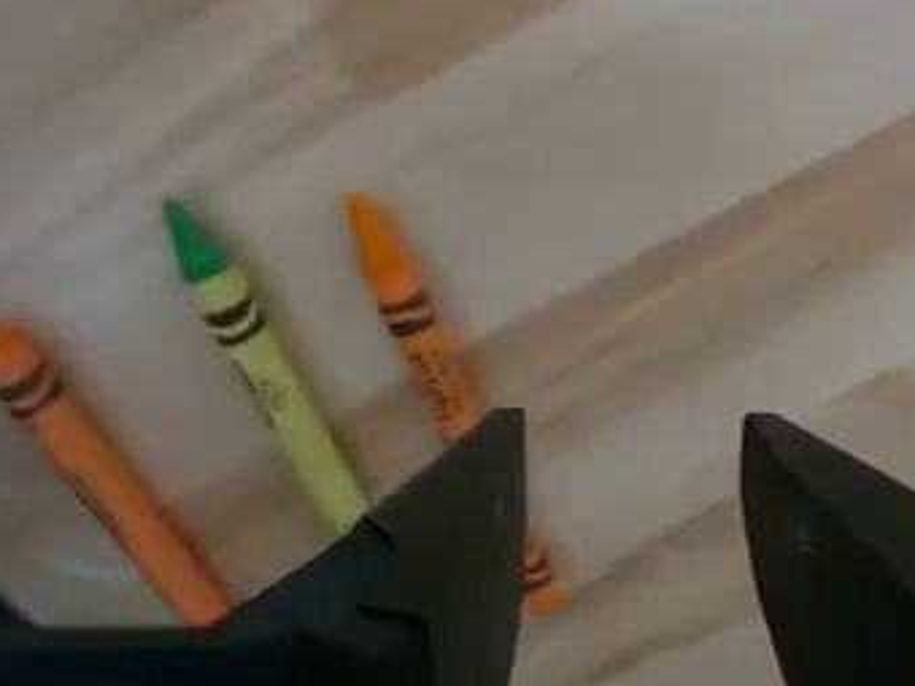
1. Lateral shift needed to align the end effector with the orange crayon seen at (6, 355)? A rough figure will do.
left 4 in
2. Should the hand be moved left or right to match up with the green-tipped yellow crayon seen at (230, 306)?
left
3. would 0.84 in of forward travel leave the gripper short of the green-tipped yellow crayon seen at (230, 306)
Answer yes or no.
yes
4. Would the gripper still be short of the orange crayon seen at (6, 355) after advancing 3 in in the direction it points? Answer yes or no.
no
